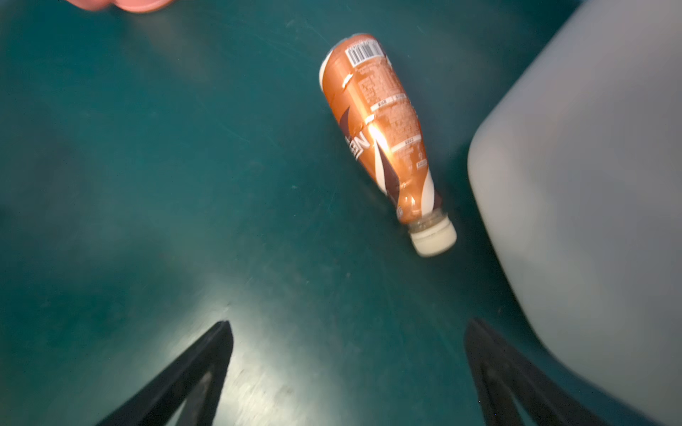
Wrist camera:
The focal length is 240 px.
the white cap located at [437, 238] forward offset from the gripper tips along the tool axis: 7.9 centimetres
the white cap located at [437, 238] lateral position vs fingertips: right by 7.0 centimetres
